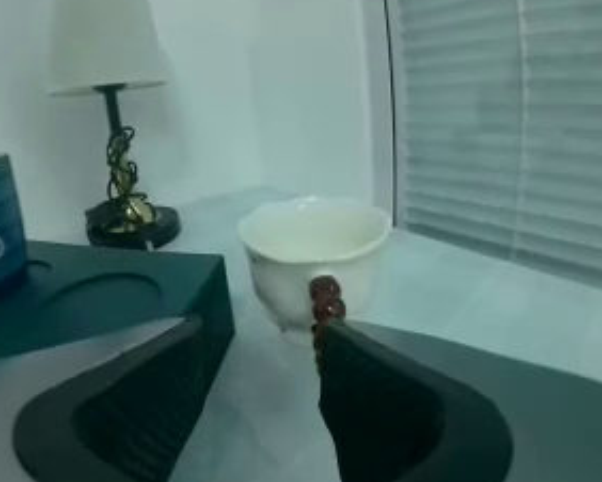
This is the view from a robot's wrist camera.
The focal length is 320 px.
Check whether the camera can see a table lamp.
yes
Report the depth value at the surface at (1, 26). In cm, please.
around 26.8 cm
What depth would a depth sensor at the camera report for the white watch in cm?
I can't answer that: there isn't a white watch in the photo.
